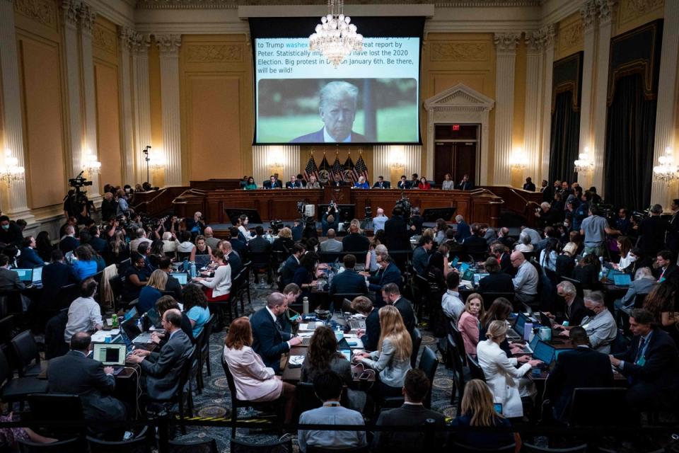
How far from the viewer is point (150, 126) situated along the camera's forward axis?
69.4 ft

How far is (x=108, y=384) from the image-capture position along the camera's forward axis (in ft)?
16.5

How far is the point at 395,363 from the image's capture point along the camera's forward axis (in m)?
5.55

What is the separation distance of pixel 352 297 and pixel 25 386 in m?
3.88

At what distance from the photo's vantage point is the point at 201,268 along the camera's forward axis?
9914 millimetres

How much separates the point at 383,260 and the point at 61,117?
35.8 feet

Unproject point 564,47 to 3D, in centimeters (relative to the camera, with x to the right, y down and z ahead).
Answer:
(688, -548, 1856)

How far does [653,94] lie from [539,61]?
785cm

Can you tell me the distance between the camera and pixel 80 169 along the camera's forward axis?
53.2ft

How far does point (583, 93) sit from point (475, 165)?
5.40 meters

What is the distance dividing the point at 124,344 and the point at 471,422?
3.35 metres

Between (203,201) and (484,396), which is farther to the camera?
(203,201)

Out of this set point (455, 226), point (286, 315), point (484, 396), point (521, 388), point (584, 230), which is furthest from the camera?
point (455, 226)

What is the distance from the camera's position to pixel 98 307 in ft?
21.9

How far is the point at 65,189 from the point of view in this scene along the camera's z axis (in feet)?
51.5

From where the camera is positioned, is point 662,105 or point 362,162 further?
point 362,162

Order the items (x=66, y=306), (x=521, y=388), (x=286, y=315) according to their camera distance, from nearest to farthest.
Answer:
(x=521, y=388) < (x=286, y=315) < (x=66, y=306)

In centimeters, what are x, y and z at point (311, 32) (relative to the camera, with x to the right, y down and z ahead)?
(-93, -646, 2020)

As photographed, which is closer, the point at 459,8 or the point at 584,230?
the point at 584,230

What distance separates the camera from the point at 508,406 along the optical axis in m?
5.16

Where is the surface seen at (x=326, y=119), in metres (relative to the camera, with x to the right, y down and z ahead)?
(-0.45, -3.66, 20.88)

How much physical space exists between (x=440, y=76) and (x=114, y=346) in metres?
17.5

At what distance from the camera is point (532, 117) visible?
68.2 feet
